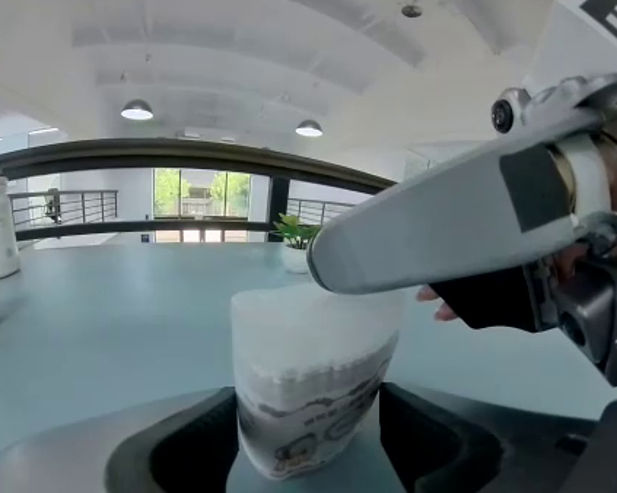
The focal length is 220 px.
Seen from the camera, the cotton swab container at pixel (296, 454) lies at a depth of 6.4 cm.
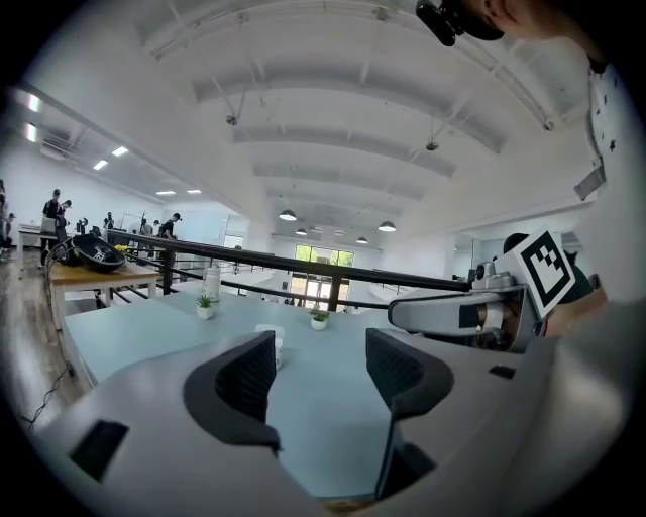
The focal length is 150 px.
Seen from the camera, the container at pixel (280, 348) lies at a depth of 32.0 cm.
